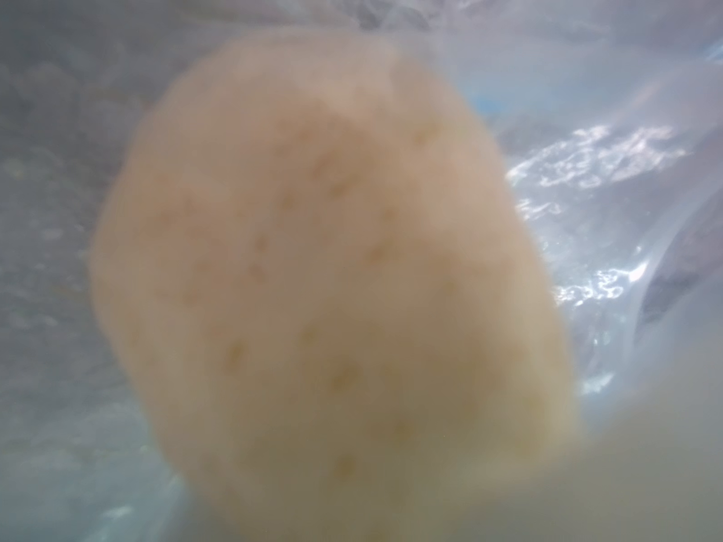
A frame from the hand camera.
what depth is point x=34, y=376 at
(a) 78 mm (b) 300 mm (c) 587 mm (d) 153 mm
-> (a) 78 mm
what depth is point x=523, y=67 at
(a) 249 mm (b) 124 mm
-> (b) 124 mm
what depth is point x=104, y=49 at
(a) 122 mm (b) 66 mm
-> (b) 66 mm
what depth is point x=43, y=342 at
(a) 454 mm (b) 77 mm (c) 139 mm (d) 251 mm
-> (b) 77 mm
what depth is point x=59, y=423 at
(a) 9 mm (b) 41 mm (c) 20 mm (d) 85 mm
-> (d) 85 mm
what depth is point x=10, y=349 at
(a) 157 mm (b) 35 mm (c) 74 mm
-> (c) 74 mm
